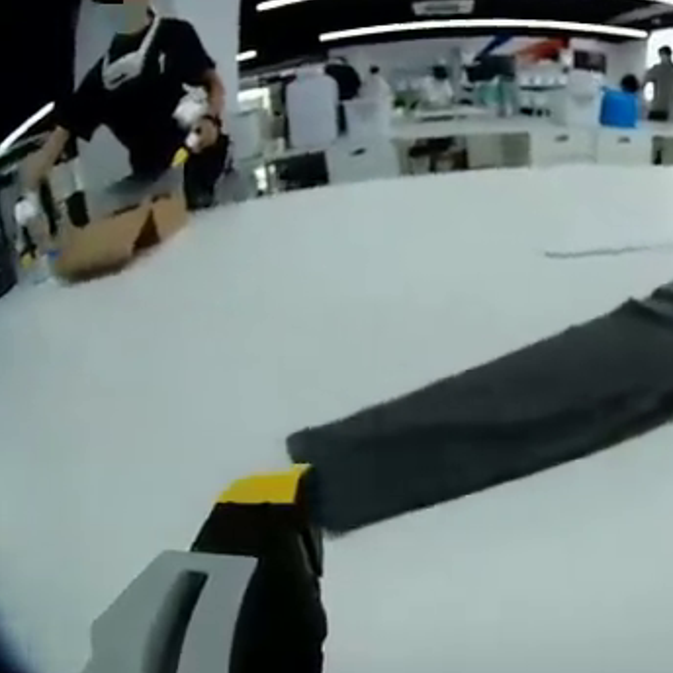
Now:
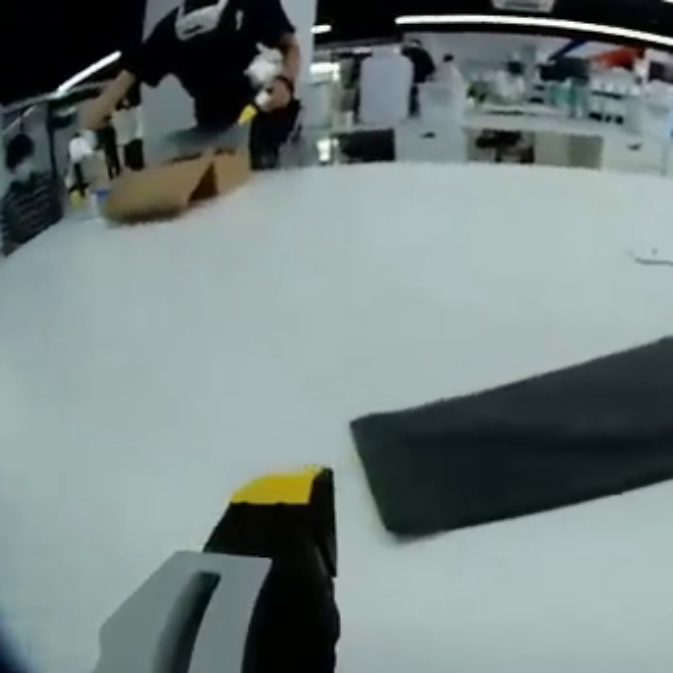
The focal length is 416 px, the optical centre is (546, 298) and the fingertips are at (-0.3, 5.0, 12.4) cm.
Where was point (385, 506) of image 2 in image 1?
[328, 506]
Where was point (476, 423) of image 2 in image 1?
[397, 426]
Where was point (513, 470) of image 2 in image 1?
[434, 463]
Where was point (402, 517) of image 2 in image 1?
[345, 515]
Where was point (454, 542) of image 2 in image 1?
[390, 532]
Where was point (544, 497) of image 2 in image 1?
[463, 484]
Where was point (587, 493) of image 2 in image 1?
[500, 477]
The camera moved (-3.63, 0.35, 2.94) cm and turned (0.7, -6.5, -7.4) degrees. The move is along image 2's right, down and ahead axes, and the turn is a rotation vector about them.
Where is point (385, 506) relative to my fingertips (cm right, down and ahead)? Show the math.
Same point in image 1: (328, 506)
Lens distortion: too large to triangulate
Estimated depth ≈ 17.4 cm
Right of the camera ≈ -7.9 cm
Down from the camera ≈ 10.2 cm
From the fingertips = (right, down, depth) - fingertips = (-7.9, 10.2, 17.4) - (-0.3, 5.0, 12.4) = (-7.6, 5.2, 5.0) cm
Between the fingers? no
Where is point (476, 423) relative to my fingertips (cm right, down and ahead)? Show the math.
Same point in image 1: (397, 426)
Lens distortion: too large to triangulate
Estimated depth ≈ 23.4 cm
Right of the camera ≈ -4.1 cm
Down from the camera ≈ 7.3 cm
From the fingertips = (right, down, depth) - fingertips = (-4.1, 7.3, 23.4) - (-0.3, 5.0, 12.4) = (-3.8, 2.3, 11.0) cm
Between the fingers? no
